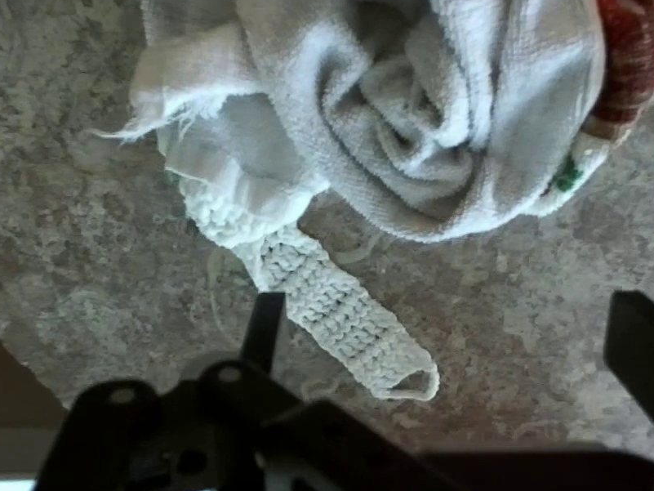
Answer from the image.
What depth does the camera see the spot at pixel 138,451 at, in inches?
3.8
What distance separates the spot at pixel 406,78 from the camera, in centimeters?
22.7
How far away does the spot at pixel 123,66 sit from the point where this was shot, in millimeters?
290
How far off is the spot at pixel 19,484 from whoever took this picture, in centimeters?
48.4
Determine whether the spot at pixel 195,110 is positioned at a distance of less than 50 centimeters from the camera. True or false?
True.
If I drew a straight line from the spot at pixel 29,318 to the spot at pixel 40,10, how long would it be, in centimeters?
17.7
